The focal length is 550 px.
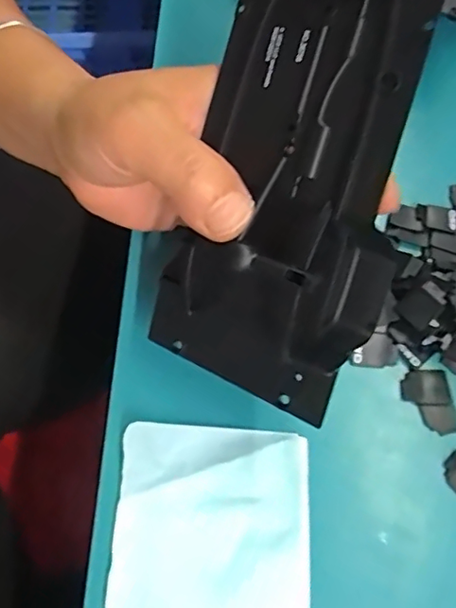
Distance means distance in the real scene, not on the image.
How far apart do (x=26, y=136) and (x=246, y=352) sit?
0.446ft

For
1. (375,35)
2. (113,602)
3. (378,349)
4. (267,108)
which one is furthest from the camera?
(378,349)

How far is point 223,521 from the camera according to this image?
0.216 meters

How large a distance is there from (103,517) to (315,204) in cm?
13.8

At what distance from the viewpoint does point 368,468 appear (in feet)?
0.747

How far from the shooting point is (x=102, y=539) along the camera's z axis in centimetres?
21.4

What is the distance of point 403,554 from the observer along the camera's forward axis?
0.724ft

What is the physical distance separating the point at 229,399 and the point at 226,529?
46 millimetres

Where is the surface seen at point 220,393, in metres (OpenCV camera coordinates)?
(-0.003, 0.035, 0.234)

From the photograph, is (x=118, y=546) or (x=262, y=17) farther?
(x=118, y=546)

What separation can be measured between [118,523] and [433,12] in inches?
7.88

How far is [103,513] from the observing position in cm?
21.6

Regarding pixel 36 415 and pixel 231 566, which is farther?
pixel 36 415

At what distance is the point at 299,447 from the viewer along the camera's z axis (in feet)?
0.739

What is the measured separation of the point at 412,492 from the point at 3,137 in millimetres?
231

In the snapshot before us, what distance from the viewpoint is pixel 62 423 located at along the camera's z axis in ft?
1.587

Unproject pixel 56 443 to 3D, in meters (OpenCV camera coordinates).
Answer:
(-0.144, 0.114, 0.483)

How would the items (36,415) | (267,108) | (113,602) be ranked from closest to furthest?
(267,108)
(113,602)
(36,415)

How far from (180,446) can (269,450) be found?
1.34 inches

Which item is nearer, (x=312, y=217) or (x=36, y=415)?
(x=312, y=217)

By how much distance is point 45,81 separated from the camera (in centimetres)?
21.9

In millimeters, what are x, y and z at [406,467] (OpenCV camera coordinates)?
(68, 61, 227)

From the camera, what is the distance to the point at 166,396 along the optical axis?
0.230 metres
